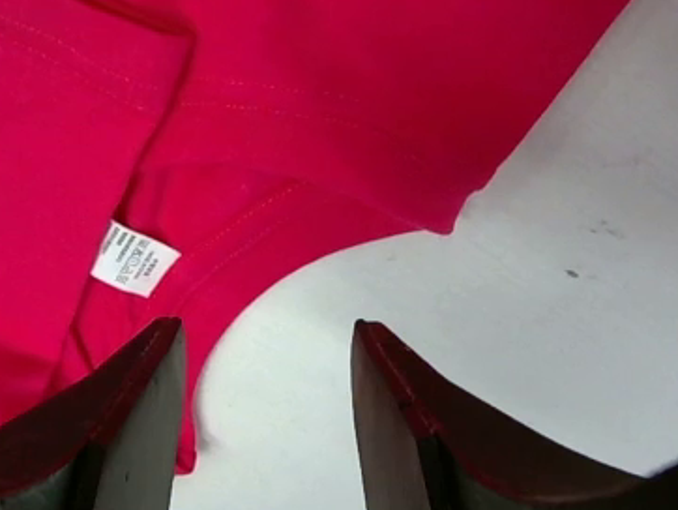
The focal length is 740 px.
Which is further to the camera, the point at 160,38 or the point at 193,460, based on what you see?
the point at 193,460

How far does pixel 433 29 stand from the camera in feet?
0.591

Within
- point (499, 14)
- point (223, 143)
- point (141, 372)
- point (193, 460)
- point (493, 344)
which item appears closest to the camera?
point (141, 372)

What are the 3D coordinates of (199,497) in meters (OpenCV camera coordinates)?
(-0.058, 0.101, 0.305)

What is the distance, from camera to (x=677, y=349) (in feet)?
0.783

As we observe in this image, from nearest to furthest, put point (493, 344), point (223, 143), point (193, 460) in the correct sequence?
point (223, 143) < point (493, 344) < point (193, 460)

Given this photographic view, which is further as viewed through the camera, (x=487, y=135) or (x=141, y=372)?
(x=487, y=135)

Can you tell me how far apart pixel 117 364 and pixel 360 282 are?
127mm

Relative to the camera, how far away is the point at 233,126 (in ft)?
0.641

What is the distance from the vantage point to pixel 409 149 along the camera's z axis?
0.638ft

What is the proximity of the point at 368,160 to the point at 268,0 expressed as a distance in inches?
1.89

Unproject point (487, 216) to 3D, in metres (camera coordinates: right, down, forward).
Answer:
(0.042, -0.011, 0.216)

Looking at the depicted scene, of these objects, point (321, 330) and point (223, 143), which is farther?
point (321, 330)

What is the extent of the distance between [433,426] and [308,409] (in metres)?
0.184

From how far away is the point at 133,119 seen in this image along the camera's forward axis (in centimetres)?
19.3

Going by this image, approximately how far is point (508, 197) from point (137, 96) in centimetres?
10.5

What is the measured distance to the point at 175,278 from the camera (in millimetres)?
231

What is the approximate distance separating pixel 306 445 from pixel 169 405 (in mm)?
162

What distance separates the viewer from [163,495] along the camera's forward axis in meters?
0.122

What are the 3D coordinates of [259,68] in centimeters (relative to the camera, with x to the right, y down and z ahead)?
(-2.0, -4.8, 18.7)

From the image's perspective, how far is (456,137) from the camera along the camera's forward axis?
0.192 m

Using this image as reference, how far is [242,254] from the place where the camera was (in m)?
0.224

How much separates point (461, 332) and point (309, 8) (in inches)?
4.53
